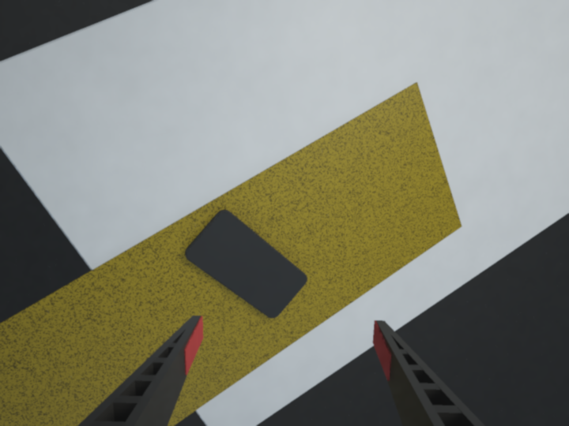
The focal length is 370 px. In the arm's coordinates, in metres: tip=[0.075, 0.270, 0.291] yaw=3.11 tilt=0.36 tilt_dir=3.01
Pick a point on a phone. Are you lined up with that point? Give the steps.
Phone: pixel (246, 264)
Going straight down, the gripper lands at: (203, 201)
Gap right in the picture ≈ 0.049 m
Gap up in the picture ≈ -0.082 m
Picture right, in the arm's axes = (cos(yaw), sin(yaw)) = (cos(3.11), sin(3.11)) = (-1.000, 0.032)
Picture up, in the arm's axes = (-sin(yaw), cos(yaw)) = (-0.032, -1.000)
Move = gap right × picture right + gap up × picture up = 0.049 × (-1.000, 0.032) + (-0.082) × (-0.032, -1.000) = (-0.046, 0.084) m
Goal = tip + move = (0.075, 0.270) + (-0.046, 0.084) = (0.029, 0.354) m
Distance to move = √((-0.046)² + 0.084²) = 0.096 m
Lined up (within 0.02 m)? 0.096 ≥ 0.02, so no
